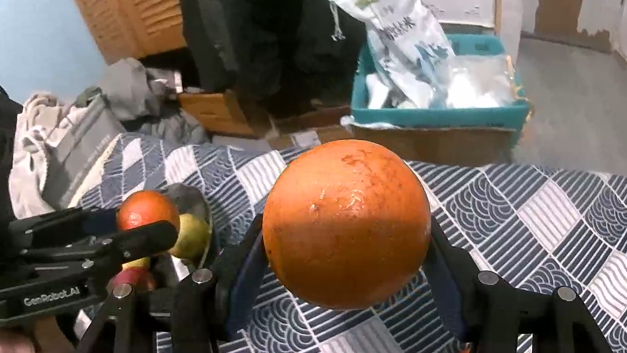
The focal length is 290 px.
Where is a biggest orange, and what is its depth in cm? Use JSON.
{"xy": [347, 218], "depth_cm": 8.2}
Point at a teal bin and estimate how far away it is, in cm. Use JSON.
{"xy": [510, 117], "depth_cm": 47.6}
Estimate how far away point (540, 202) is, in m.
0.31
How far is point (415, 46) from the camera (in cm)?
54.6
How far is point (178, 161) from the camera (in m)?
0.49
